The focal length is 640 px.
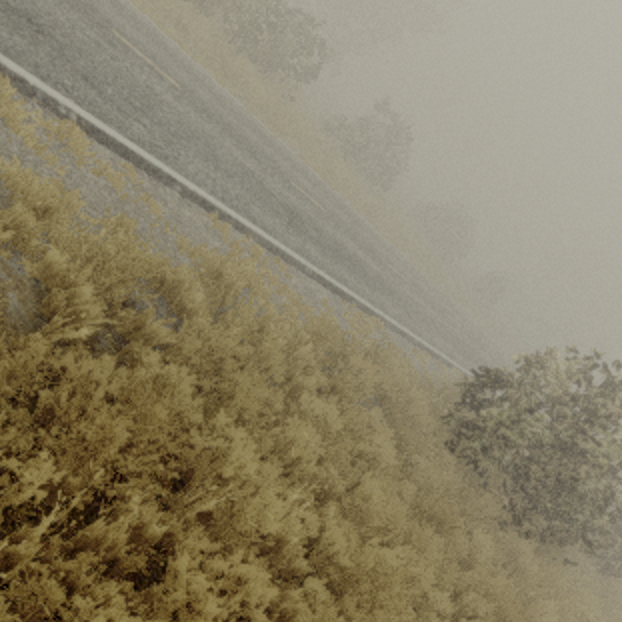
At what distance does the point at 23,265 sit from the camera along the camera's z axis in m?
5.30

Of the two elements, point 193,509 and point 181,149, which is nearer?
point 193,509

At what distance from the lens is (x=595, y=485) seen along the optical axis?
12.4 m

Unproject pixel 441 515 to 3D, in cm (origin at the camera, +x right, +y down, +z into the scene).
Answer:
(185, 294, 897)

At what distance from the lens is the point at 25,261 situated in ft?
17.3

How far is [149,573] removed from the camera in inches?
165

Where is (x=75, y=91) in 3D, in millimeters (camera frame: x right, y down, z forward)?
(-3014, -2709, 8466)

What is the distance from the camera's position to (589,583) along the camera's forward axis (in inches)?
601

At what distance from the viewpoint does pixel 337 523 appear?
6490mm

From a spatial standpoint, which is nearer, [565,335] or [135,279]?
[135,279]

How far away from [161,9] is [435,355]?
38.7ft

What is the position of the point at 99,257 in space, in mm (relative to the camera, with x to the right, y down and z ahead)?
(-1903, -453, 5733)

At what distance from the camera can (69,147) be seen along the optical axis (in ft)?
25.1

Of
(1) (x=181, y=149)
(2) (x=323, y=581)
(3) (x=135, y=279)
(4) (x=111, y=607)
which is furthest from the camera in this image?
(1) (x=181, y=149)

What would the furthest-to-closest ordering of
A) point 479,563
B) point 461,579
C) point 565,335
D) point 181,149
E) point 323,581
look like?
point 565,335 → point 181,149 → point 479,563 → point 461,579 → point 323,581

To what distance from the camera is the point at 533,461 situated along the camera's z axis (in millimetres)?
12648

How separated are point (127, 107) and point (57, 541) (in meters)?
7.65

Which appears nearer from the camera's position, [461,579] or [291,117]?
[461,579]

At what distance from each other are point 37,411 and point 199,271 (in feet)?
14.5

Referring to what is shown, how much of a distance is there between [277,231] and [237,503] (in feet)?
25.8

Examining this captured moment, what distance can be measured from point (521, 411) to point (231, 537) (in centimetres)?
809

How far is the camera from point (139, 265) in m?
5.69

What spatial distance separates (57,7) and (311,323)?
588 centimetres
